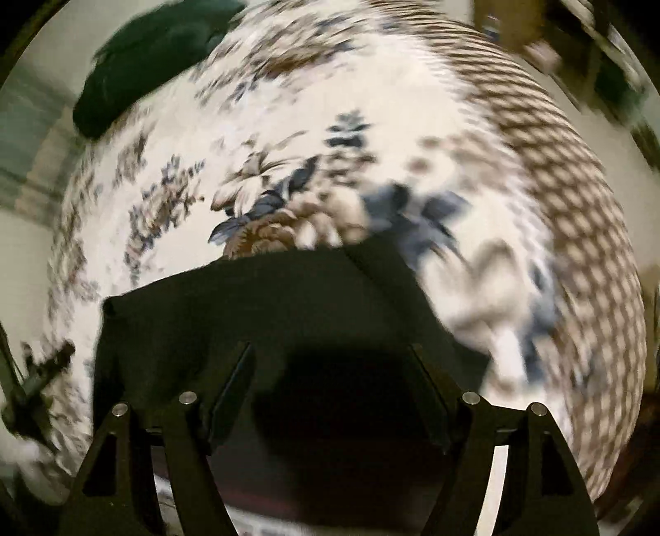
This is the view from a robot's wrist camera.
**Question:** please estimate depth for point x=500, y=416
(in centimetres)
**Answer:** ~6.6 cm.

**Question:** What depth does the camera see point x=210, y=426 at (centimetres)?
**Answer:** ~6.6 cm.

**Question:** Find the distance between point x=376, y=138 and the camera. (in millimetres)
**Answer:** ~280 mm.

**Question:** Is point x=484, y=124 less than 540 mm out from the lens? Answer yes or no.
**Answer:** Yes.

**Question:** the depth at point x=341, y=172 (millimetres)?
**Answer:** ~283 mm.

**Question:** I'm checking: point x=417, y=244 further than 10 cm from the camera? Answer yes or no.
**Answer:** Yes.

